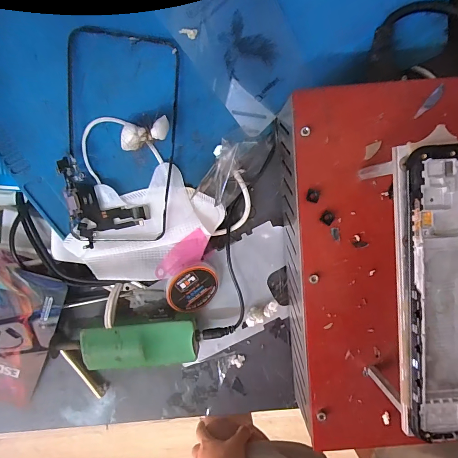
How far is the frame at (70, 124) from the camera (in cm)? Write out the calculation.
Edge pixels: (123, 30), (123, 241)
Actual size ≈ 15.5 cm
Size in the image = 241 - 30 = 211 px
Focal length ≈ 330 px
Depth = focal length × actual size / size in the image = 330 × 15.5 / 211 = 24.2 cm
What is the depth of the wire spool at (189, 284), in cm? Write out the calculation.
Edge pixels: (166, 286), (218, 286)
Actual size ≈ 4.7 cm
Size in the image = 218 - 166 = 52 px
Depth = focal length × actual size / size in the image = 330 × 4.7 / 52 = 29.8 cm
